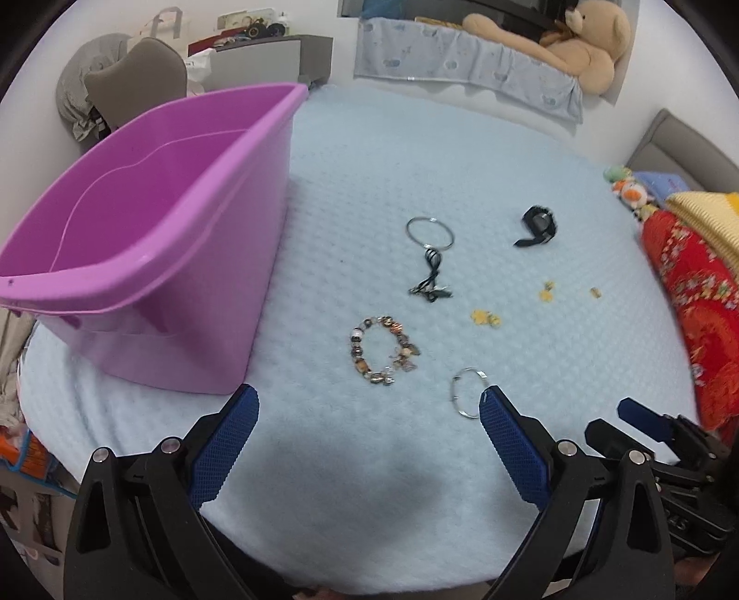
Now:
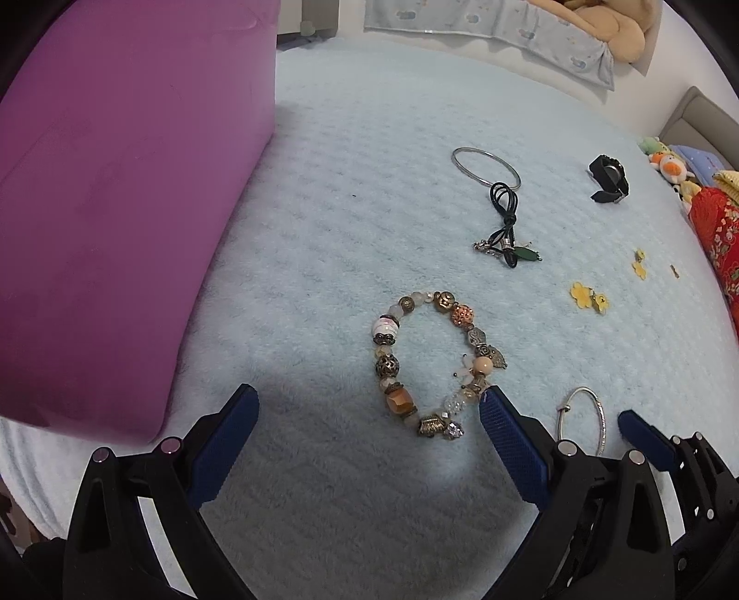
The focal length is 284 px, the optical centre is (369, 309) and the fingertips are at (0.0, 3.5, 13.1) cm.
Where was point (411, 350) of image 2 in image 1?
[369, 344]
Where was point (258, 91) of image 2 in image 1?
[278, 184]
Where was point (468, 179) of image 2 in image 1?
[414, 245]
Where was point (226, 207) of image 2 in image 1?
[268, 267]
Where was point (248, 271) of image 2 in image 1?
[284, 305]
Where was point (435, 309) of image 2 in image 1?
[382, 325]
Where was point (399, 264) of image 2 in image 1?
[365, 302]
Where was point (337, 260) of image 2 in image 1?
[332, 300]
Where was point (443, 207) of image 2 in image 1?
[394, 266]
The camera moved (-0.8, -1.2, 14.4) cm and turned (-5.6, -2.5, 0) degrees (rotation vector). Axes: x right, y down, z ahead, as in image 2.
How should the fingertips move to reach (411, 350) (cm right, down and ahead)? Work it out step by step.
In image 1: (369, 344)
Lens distortion: small
Without the rotation = (369, 344) rotated by (5.6, 2.5, 0) degrees = (381, 316)
Disparity in y = 316 - 350 = -34 px
Pixels from centre = 316 - 309 = 7 px
Depth = (focal length * move down - pixels from centre * move ahead) / disparity = (284 * (-1.2) - 7 * 14.4) / (-34) = (-340.8 - 100.8) / (-34) = -441.6 / (-34) = 13.0 cm
Right of the camera = (x - centre x) * depth / focal length = (411 - 369) * 13.0 / 284 = 1.9 cm
Down from the camera = (y - centre y) * depth / focal length = (350 - 309) * 13.0 / 284 = 1.9 cm
Offset = (right, down, depth) - fingertips = (1.9, 1.9, 13.0) - (0.0, 3.5, 13.1) = (1.9, -1.6, -0.1) cm
Would the fingertips close on that exact spot? maybe
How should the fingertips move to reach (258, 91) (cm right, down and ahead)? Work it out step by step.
In image 1: (278, 184)
Lens distortion: too large to triangulate
Estimated depth: about 15.5 cm
Right of the camera: about -8.4 cm
Down from the camera: about -16.5 cm
Offset = (right, down, depth) - fingertips = (-8.4, -16.5, 15.5) - (0.0, 3.5, 13.1) = (-8.4, -20.0, 2.4) cm
Would the fingertips close on that exact spot? no
